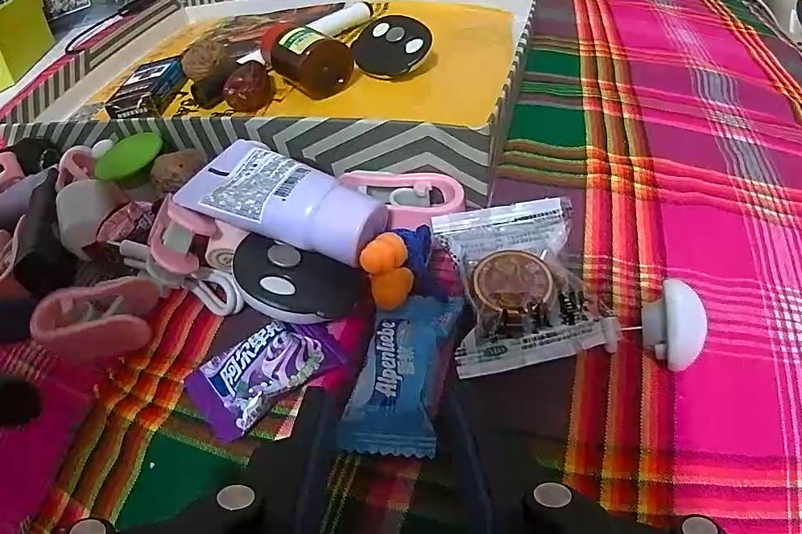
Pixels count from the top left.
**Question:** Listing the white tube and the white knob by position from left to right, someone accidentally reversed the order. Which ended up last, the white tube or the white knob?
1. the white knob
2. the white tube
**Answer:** 2. the white tube

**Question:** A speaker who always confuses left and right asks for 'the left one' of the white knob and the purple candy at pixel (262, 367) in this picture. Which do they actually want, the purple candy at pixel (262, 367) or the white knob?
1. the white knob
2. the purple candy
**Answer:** 1. the white knob

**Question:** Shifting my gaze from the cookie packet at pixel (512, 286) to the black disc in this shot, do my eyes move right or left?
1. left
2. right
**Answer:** 1. left

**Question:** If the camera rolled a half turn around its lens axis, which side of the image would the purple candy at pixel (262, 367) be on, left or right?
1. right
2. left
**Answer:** 1. right

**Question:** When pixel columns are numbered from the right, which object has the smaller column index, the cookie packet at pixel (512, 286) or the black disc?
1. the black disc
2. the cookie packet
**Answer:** 2. the cookie packet

